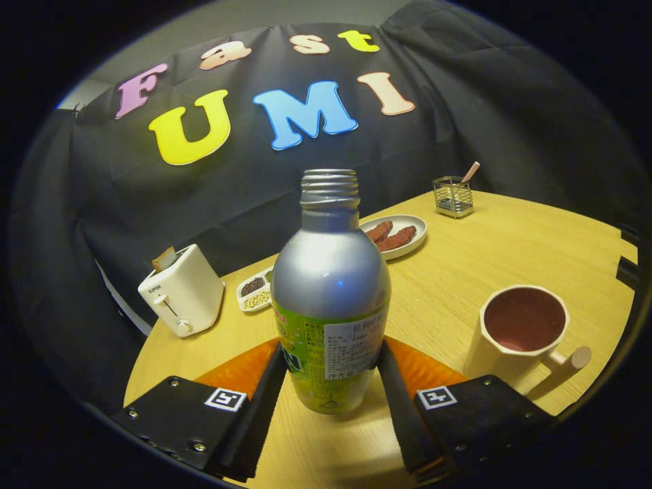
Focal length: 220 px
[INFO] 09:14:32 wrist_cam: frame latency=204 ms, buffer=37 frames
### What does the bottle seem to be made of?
The bottle seems to be made of metal.

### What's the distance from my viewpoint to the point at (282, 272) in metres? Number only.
0.10

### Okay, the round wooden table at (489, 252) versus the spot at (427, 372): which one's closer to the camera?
spot at (427, 372)

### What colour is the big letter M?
The big letter M is blue.

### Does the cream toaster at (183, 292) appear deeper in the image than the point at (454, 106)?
No

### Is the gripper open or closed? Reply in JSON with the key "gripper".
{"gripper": "open"}

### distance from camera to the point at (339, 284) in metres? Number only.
0.09

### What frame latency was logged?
The logged frame latency was 204 ms.

